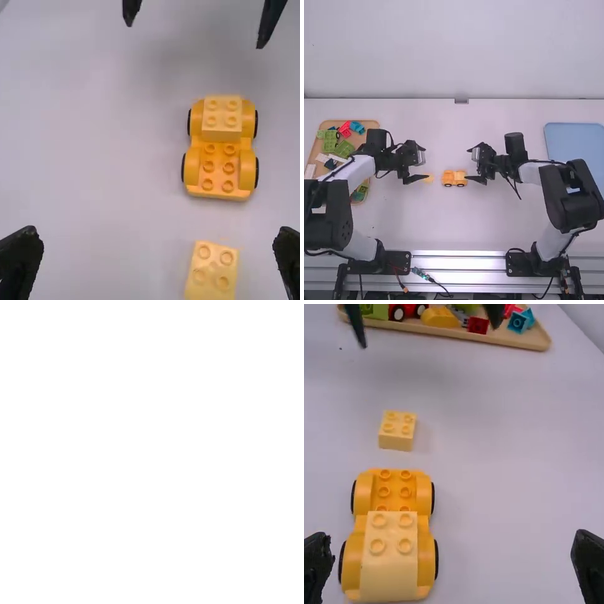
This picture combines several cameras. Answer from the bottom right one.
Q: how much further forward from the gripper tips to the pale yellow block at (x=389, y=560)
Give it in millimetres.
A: About 32 mm.
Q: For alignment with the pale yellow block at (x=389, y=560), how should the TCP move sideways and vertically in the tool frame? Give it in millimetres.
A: Left by 36 mm and down by 45 mm.
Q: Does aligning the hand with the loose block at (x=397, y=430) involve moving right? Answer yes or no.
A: No.
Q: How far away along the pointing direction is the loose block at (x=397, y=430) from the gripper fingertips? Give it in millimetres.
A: About 152 mm.
